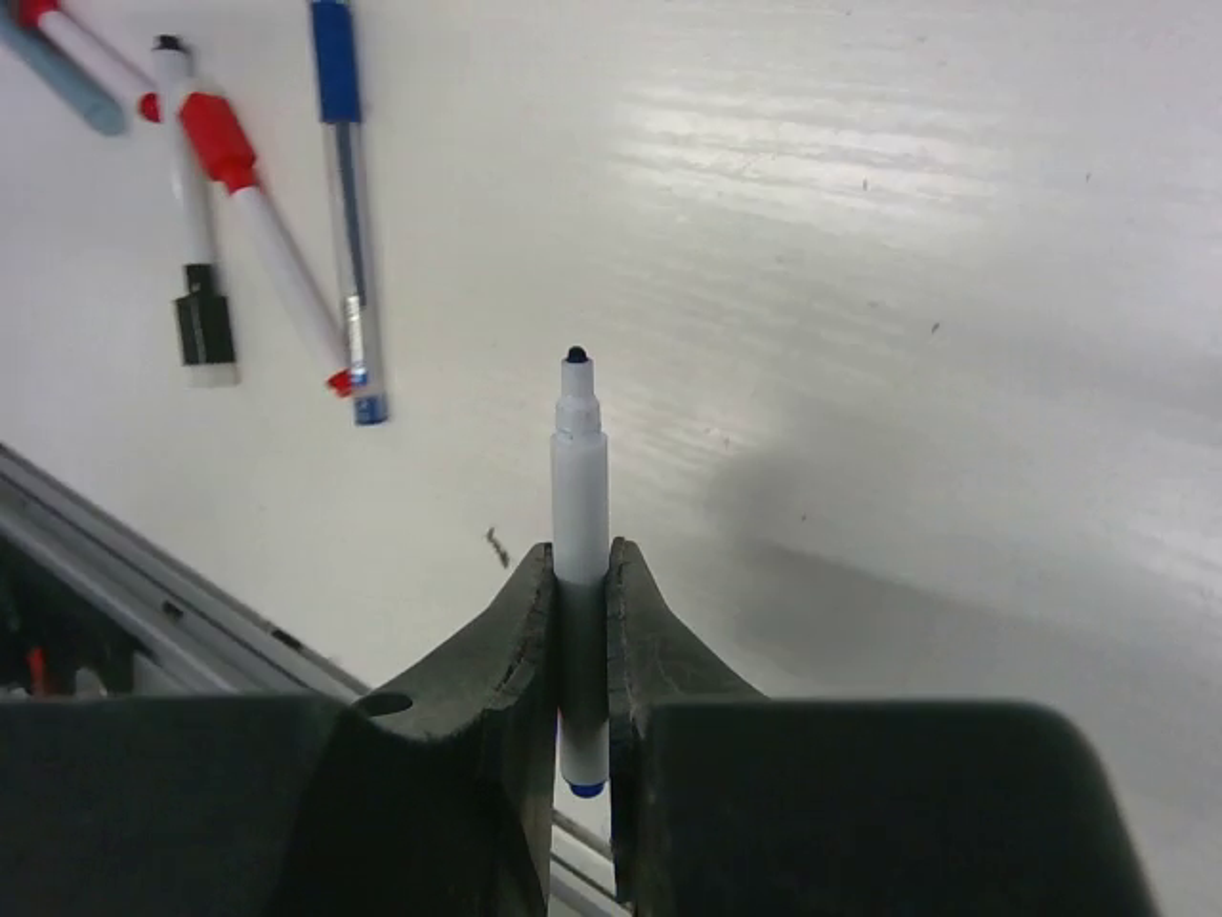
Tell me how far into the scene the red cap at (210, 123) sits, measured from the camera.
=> 8.9 in.
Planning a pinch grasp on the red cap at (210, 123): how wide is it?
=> 0.6 in.
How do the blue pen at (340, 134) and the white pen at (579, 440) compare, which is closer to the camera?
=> The white pen.
